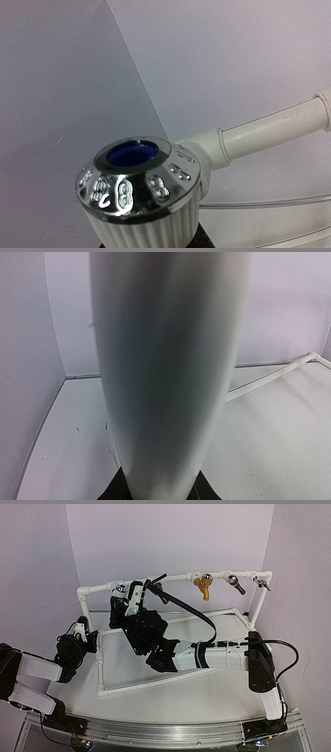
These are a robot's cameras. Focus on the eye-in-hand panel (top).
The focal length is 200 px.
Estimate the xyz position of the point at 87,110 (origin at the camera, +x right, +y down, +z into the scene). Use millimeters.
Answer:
(-217, -40, 528)

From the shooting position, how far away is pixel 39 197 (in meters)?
0.38

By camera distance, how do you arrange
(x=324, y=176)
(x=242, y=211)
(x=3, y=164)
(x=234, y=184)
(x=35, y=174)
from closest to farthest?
(x=3, y=164), (x=35, y=174), (x=324, y=176), (x=242, y=211), (x=234, y=184)

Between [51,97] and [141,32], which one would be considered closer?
[51,97]

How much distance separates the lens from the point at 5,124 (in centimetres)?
35.3

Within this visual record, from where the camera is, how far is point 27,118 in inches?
15.57

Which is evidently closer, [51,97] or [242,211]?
[51,97]

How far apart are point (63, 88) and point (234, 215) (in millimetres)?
653

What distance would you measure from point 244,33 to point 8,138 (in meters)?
0.64

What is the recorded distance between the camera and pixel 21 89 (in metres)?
0.40

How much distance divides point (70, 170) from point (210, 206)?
52.6 centimetres

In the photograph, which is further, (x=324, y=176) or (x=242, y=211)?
(x=242, y=211)

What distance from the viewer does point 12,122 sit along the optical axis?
1.206ft

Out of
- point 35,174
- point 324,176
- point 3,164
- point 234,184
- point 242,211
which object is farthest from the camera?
point 234,184

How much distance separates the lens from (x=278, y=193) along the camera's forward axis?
556 mm

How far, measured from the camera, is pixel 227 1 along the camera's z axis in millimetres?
457

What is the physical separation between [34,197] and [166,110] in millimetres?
500

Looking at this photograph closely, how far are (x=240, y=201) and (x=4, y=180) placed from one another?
2.372 feet

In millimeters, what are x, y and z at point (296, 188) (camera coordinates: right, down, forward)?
(416, 198, 514)

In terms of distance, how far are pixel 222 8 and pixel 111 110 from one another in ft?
1.44

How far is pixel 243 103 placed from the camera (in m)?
0.54

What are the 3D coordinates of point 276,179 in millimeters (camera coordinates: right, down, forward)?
(353, 173, 549)

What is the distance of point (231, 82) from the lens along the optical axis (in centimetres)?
53.9
